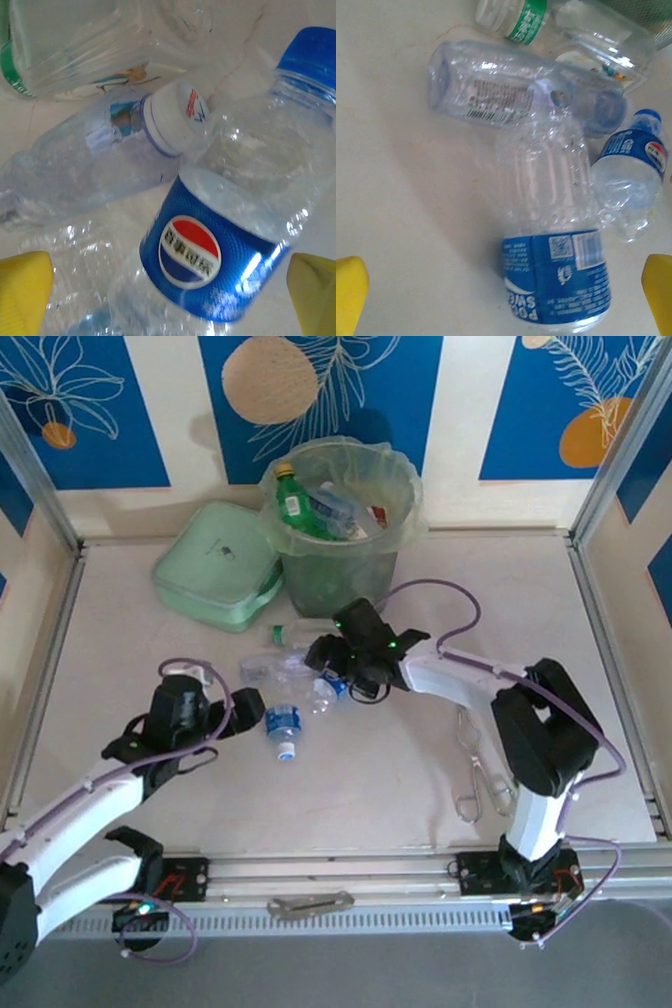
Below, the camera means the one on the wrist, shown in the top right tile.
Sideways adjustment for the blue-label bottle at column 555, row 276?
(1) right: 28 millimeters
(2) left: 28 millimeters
(1) right: 28 millimeters
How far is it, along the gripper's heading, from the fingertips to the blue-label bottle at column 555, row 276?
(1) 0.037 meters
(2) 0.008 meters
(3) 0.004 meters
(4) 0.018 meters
(1) 0.037 meters
